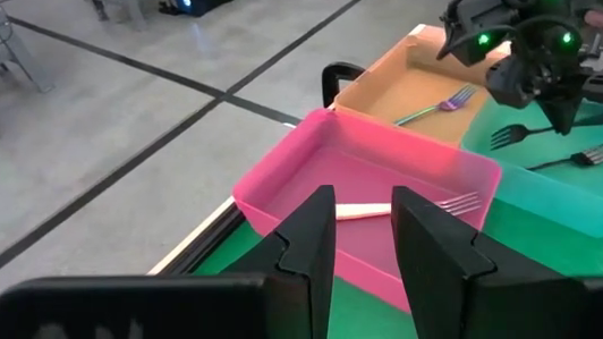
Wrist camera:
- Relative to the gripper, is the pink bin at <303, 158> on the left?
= Yes.
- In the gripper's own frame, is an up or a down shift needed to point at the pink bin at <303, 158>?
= down
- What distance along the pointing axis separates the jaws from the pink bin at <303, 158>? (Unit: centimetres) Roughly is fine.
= 38
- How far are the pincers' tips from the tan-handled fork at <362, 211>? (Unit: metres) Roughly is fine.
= 0.34
